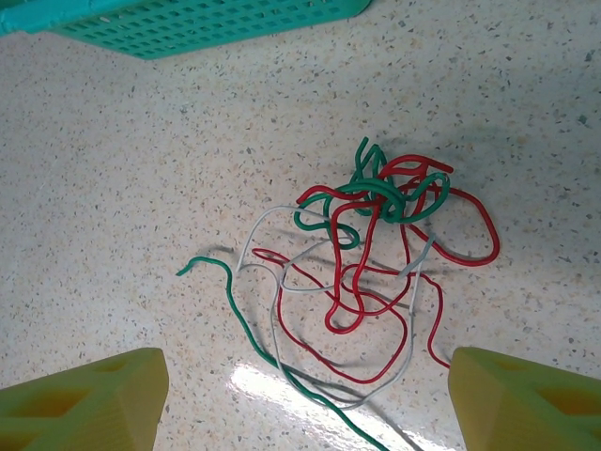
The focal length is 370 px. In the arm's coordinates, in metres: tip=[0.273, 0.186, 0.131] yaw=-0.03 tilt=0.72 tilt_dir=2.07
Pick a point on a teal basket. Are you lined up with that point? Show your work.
Teal basket: at (148, 30)
Spot straight below the gripper: (394, 320)
Gap right in the picture: about -0.140 m
Gap up in the picture: about 0.183 m
Picture right, in the arm's axes = (cos(yaw), sin(yaw)) = (cos(-0.03), sin(-0.03)) = (1.000, -0.030)
Picture up, in the arm's axes = (-sin(yaw), cos(yaw)) = (0.030, 1.000)
Move = gap right * picture right + gap up * picture up = -0.140 * (1.000, -0.030) + 0.183 * (0.030, 1.000) = (-0.135, 0.187) m
Target = tip + move = (0.273, 0.186) + (-0.135, 0.187) = (0.138, 0.373) m
Length of the move = sqrt((-0.135)^2 + 0.187^2) = 0.231 m
Lined up (within 0.02 m)? 0.231 >= 0.02, so no
